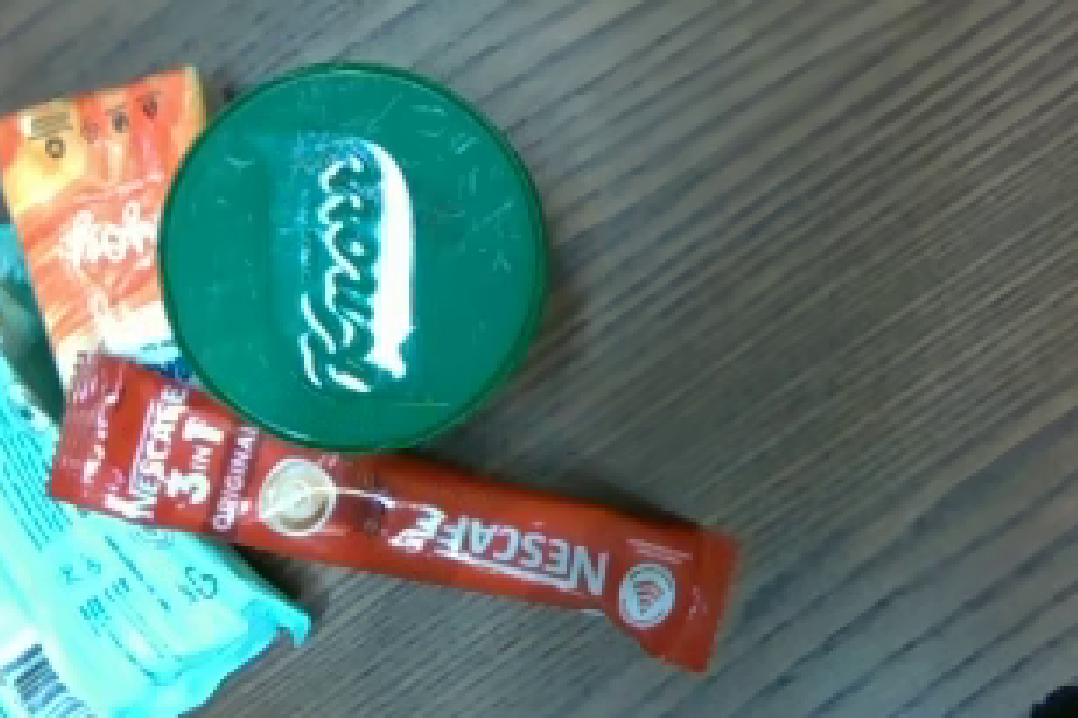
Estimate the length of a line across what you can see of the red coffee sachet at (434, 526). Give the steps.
Real size ≈ 15.4 cm
Edges: (67, 424), (725, 607)
Size in the image = sqrt((725 - 67)^2 + (607 - 424)^2) = 683 px
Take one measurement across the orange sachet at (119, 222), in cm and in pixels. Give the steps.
Real size ≈ 6.1 cm
Edges: (88, 94), (155, 363)
Size in the image = sqrt((155 - 88)^2 + (363 - 94)^2) = 277 px
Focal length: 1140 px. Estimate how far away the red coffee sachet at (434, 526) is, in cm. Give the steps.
Depth = focal length * real size / size in the image = 1140 * 15.4 / 683 = 25.7 cm
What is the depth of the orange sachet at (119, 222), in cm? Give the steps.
Depth = focal length * real size / size in the image = 1140 * 6.1 / 277 = 25.1 cm
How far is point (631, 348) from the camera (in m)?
0.272
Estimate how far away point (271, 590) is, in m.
0.264
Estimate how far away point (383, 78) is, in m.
0.191
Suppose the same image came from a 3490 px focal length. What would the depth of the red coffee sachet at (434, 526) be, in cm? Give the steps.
Depth = focal length * real size / size in the image = 3490 * 15.4 / 683 = 78.7 cm
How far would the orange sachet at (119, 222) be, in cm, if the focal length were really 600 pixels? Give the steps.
Depth = focal length * real size / size in the image = 600 * 6.1 / 277 = 13.2 cm
